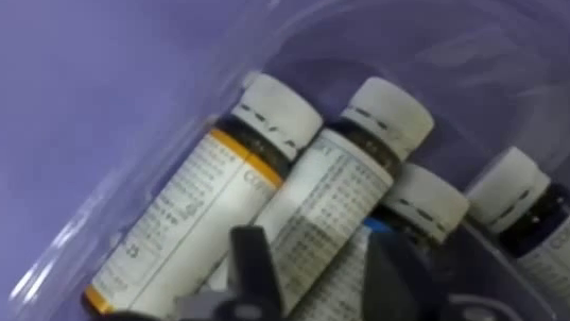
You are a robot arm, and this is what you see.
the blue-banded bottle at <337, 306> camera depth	20.9 cm
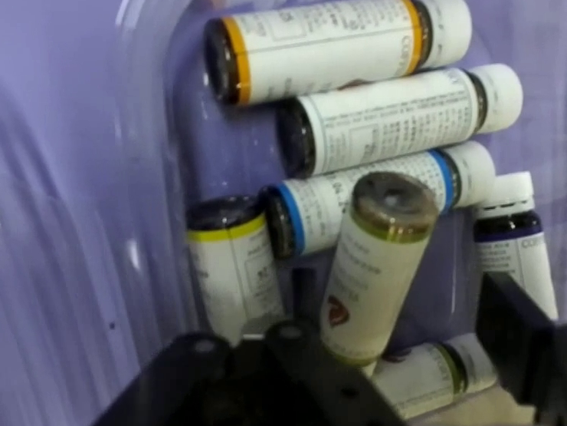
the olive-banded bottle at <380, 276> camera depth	16.0 cm
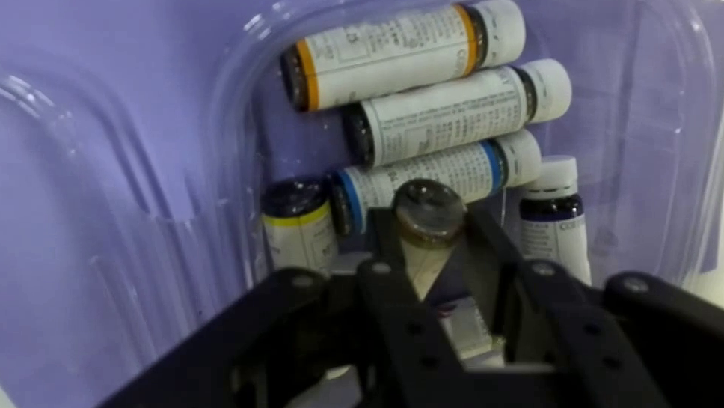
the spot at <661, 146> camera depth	25.7 cm
